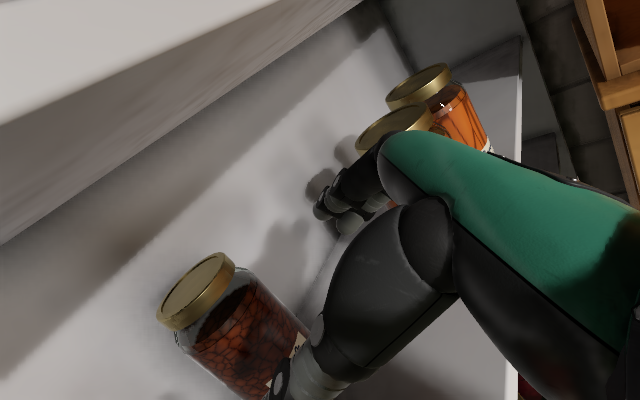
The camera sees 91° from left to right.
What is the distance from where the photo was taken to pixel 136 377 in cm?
30.0

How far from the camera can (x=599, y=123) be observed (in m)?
0.905

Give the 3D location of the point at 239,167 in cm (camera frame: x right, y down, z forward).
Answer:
(-11.1, -4.5, 43.5)

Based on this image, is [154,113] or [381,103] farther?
[381,103]

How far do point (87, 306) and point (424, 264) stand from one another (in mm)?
319

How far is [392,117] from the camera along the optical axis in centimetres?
32.7

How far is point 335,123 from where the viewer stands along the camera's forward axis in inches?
24.35

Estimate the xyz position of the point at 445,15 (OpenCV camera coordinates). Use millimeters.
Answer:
(335, -493, 841)

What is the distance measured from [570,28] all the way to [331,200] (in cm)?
96.2

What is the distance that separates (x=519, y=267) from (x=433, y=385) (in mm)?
245

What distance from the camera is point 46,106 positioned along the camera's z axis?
7.2 centimetres

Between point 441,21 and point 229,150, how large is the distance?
0.748m

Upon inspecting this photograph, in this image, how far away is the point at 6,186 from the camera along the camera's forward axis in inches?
4.24

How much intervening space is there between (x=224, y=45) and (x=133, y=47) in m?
0.064

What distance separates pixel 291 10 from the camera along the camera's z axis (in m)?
0.183

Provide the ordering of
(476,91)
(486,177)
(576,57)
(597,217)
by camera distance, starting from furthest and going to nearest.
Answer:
(576,57), (476,91), (486,177), (597,217)

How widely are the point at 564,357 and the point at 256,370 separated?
10.69 inches

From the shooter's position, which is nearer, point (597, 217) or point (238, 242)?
point (597, 217)

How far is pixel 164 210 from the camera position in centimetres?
35.1

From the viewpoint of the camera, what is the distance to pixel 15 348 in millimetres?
248

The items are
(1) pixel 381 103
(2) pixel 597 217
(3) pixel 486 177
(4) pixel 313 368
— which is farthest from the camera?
(1) pixel 381 103

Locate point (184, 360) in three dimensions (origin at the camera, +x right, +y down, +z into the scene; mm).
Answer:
(-143, 170, 333)

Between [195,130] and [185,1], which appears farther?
[195,130]
